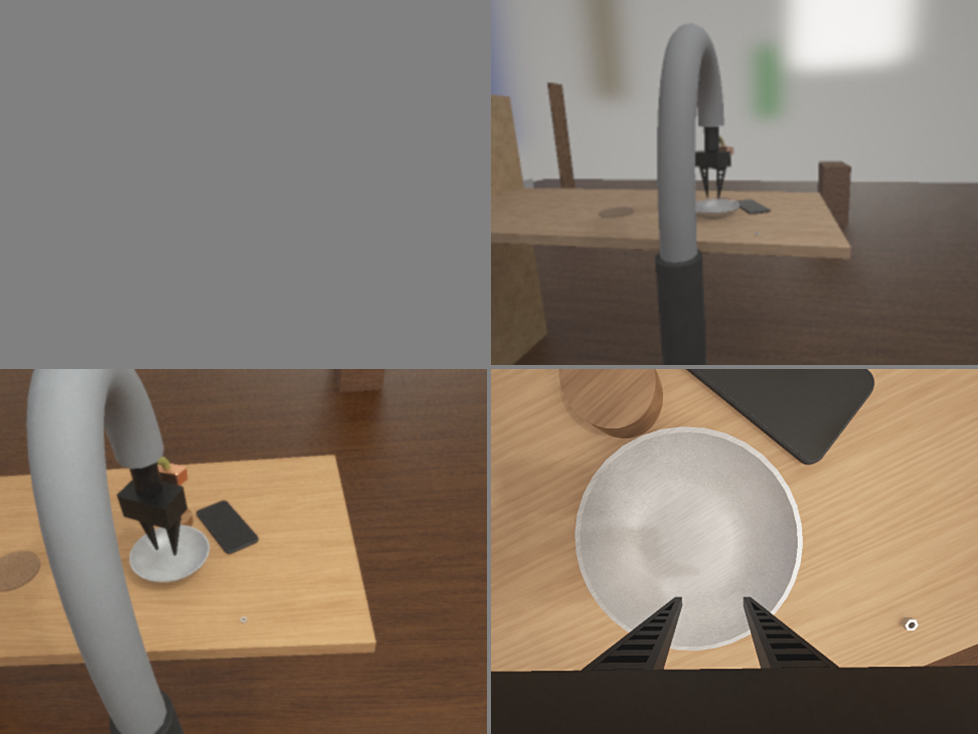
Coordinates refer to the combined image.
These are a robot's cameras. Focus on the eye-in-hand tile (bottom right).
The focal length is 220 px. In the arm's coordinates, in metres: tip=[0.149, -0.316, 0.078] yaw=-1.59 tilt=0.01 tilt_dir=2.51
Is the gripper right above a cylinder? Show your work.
Cylinder: at (613, 391)
Going straight down, the gripper lands at: (713, 573)
Gap right in the picture ≈ -0.063 m
Gap up in the picture ≈ 0.121 m
Picture right, in the arm's axes = (cos(yaw), sin(yaw)) = (cos(-1.59), sin(-1.59)) = (-0.019, -1.000)
Picture up, in the arm's axes = (-sin(yaw), cos(yaw)) = (1.000, -0.019)
Move = gap right · picture right + gap up · picture up = -0.063 · (-0.019, -1.000) + 0.121 · (1.000, -0.019) = (0.122, 0.061) m
New position = tip + move = (0.149, -0.316) + (0.122, 0.061) = (0.271, -0.255) m
Length of the move = √(0.122² + 0.061²) = 0.136 m
Lined up (within 0.02 m)? 0.136 ≥ 0.02, so no
